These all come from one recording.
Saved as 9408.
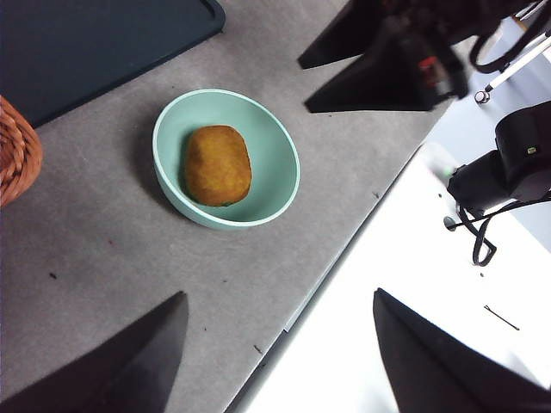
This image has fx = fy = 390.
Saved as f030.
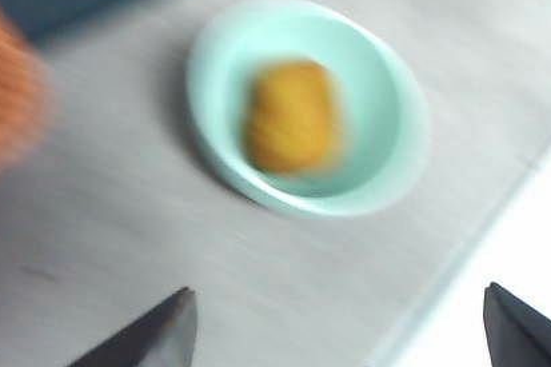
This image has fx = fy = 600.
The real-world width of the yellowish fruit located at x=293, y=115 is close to 5 cm.
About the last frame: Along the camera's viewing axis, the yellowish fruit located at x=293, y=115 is 32 cm out.
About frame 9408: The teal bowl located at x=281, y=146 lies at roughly 35 cm from the camera.
